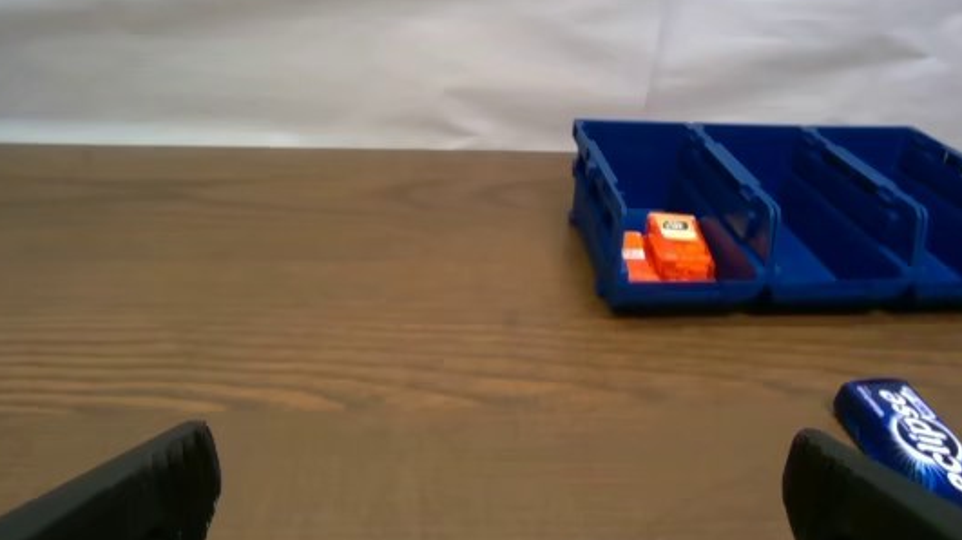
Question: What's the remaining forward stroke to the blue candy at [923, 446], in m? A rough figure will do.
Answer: That'd be 0.15m.

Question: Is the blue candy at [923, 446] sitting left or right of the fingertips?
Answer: Right, no doubt.

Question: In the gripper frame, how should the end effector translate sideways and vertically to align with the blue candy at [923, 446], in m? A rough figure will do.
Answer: Move the gripper 0.20m to the right and 0.13m down.

